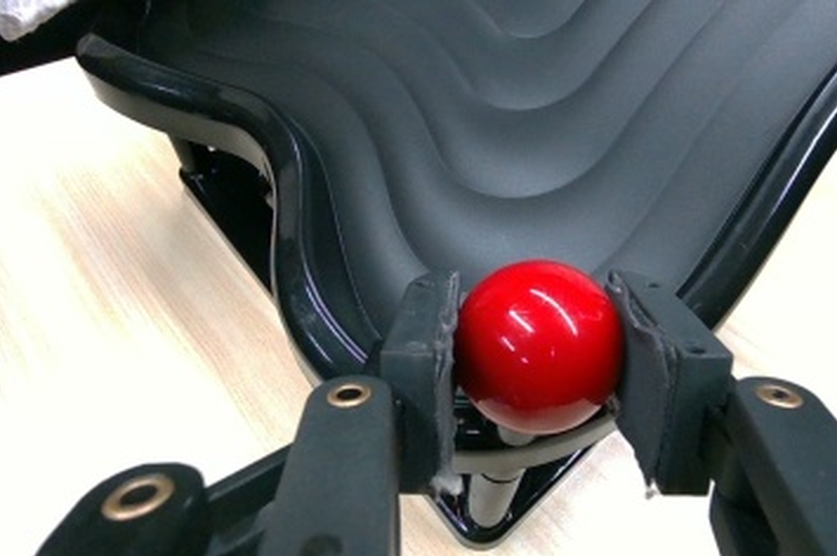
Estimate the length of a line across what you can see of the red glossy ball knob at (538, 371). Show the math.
Real size ≈ 3.0 cm
Edge pixels: (538, 262), (538, 432)
Size in the image = 432 − 262 = 170 px
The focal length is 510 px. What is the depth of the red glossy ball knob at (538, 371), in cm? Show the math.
Depth = focal length × real size / size in the image = 510 × 3.0 / 170 = 9.0 cm
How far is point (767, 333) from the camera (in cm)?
27.2
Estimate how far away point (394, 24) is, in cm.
18.2
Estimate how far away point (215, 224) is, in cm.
28.1
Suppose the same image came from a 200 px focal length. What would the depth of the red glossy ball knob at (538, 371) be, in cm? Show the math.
Depth = focal length × real size / size in the image = 200 × 3.0 / 170 = 3.5 cm
